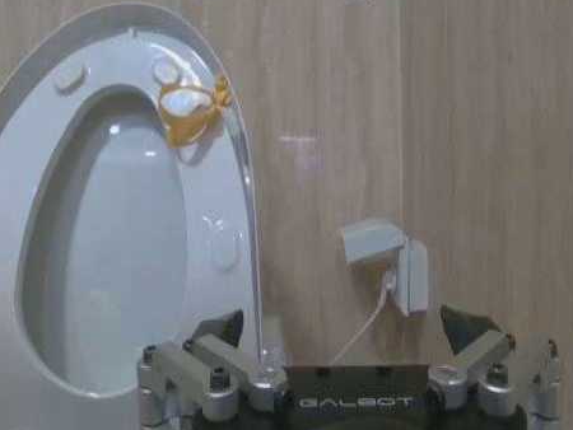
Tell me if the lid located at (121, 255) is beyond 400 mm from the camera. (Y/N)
Y.
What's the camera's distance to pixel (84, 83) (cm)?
Roughly 60.3 cm.
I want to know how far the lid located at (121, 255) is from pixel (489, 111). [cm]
Roughly 50.5 cm.
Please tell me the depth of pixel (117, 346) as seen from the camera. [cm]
Roughly 58.0 cm.
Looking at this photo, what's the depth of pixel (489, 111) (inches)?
Roughly 18.8 in.
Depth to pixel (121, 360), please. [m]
Roughly 0.576 m.
